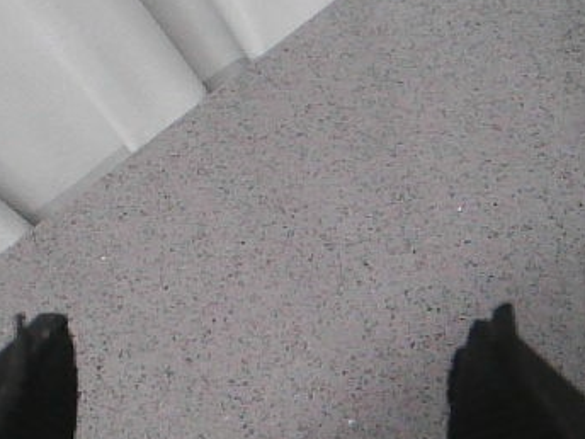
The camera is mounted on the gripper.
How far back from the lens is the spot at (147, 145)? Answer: Roughly 59 centimeters.
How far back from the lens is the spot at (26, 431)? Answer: Roughly 9 centimeters.
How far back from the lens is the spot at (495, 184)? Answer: Roughly 50 centimeters.
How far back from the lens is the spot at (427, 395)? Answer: Roughly 45 centimeters.
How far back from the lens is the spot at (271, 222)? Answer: Roughly 53 centimeters.
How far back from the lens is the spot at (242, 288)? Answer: Roughly 52 centimeters.
